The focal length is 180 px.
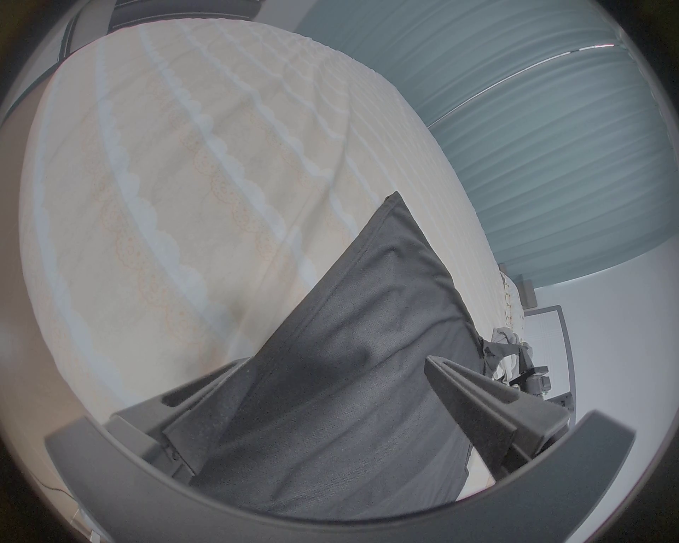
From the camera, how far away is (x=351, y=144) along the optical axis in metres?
0.241

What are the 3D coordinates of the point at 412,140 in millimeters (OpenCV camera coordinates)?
(238, -427, 493)

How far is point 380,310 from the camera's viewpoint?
0.180 metres

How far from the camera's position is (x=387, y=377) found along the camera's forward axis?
166mm

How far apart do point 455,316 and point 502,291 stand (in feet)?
3.509

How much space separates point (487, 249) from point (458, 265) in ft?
2.450

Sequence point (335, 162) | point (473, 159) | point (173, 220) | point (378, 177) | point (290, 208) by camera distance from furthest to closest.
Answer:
1. point (473, 159)
2. point (378, 177)
3. point (335, 162)
4. point (290, 208)
5. point (173, 220)

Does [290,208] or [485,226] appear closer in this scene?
[290,208]

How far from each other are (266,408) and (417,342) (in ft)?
0.605

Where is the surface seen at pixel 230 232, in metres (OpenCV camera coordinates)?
(-0.077, -0.028, 0.118)

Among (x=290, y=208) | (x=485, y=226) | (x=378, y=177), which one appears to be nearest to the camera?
(x=290, y=208)

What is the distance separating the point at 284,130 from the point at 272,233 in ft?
0.428

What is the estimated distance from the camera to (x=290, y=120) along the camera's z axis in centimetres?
17.7

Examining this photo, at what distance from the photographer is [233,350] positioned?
0.101m

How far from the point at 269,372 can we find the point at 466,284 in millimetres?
490

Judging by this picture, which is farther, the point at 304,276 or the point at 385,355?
the point at 385,355

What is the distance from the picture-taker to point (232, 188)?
0.124 meters

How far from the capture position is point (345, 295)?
0.159 metres

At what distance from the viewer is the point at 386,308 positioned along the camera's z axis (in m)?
0.186

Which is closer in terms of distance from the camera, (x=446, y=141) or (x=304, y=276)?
(x=304, y=276)

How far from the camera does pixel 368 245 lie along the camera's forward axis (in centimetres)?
19.3

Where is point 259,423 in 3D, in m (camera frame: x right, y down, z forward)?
(-0.051, 0.097, 0.091)

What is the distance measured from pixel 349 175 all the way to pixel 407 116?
738mm
